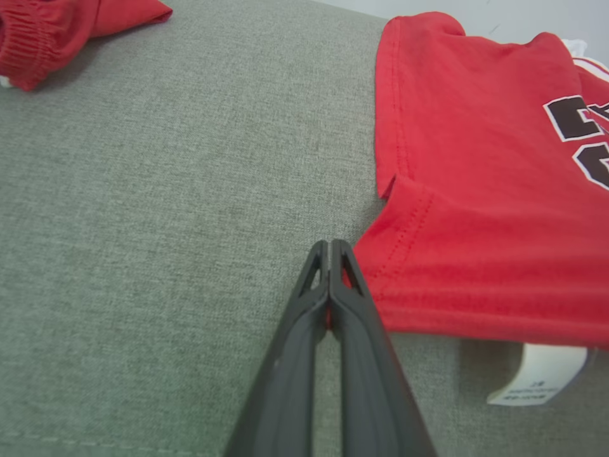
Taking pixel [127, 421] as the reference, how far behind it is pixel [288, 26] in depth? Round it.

0.14 m

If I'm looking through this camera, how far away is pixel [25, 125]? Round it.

0.14 m

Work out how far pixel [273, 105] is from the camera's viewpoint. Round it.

0.17 m

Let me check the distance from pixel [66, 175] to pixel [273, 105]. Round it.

0.10 m

